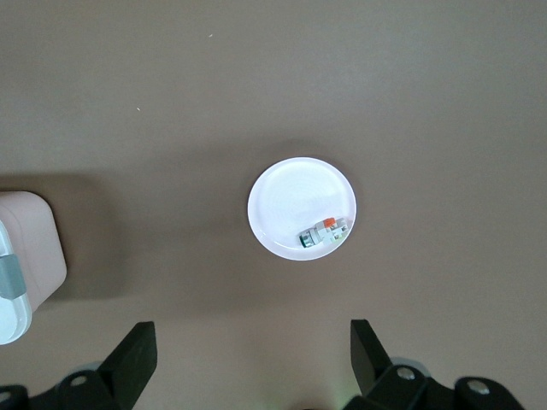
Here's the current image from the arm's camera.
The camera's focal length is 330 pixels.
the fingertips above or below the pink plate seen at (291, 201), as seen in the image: below
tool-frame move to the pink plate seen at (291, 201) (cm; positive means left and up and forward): (-4.2, +2.1, +41.6)
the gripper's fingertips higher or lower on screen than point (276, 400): higher
